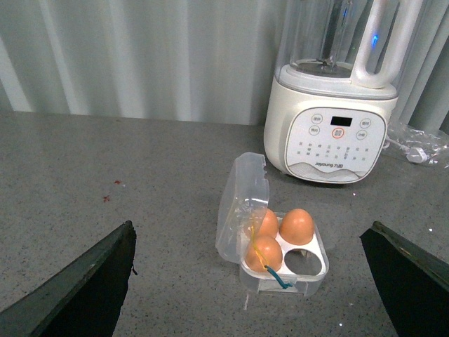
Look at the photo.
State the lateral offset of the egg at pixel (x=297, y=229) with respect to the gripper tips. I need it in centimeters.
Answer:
right: 8.0 centimetres
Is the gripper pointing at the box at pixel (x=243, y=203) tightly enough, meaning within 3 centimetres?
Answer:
no
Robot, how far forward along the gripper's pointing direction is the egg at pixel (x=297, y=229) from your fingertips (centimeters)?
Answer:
18.2 centimetres
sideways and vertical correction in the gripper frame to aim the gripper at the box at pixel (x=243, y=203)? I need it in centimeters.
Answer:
right: 0.8 centimetres, down: 7.4 centimetres
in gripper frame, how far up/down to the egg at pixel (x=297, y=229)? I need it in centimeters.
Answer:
down: 16.0 centimetres
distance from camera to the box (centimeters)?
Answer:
24.1 centimetres
